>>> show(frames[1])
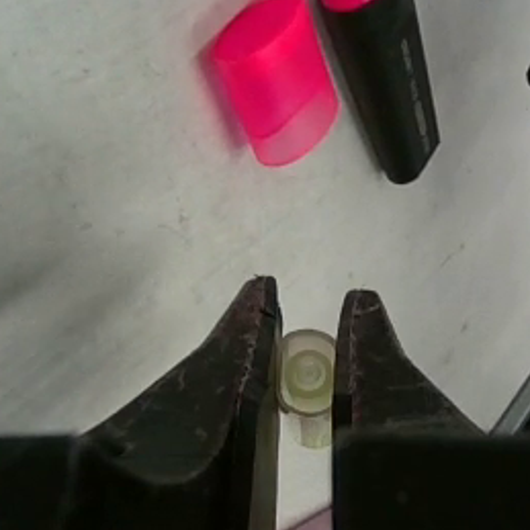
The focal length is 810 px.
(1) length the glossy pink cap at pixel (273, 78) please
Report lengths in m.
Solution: Approx. 0.034m.
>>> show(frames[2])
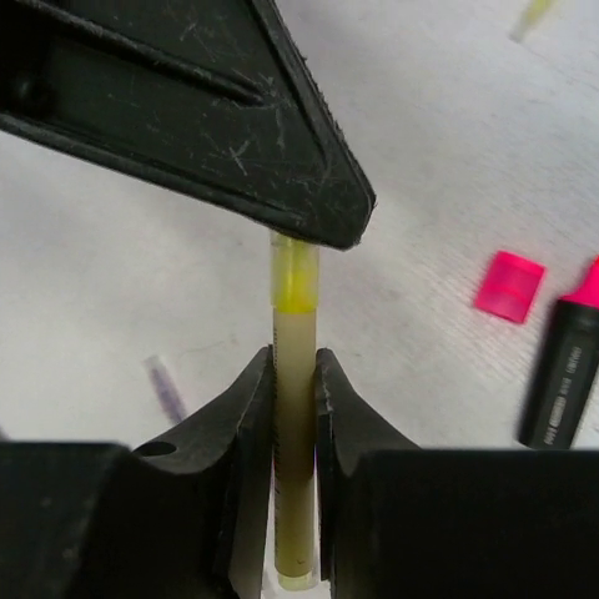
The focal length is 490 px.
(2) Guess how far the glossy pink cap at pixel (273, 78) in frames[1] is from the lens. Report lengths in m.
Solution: Approx. 0.171m.
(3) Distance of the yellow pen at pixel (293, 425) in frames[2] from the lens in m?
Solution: Approx. 0.125m.
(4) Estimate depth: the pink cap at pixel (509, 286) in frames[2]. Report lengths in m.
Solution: Approx. 0.240m.
